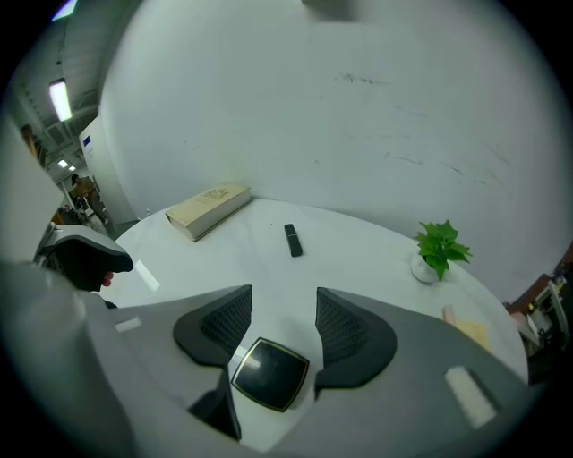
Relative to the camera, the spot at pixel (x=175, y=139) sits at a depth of 40.5 cm.
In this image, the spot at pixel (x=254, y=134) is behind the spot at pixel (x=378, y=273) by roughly 10.9 cm.
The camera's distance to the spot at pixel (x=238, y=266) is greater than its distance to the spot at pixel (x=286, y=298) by 4.7 cm.
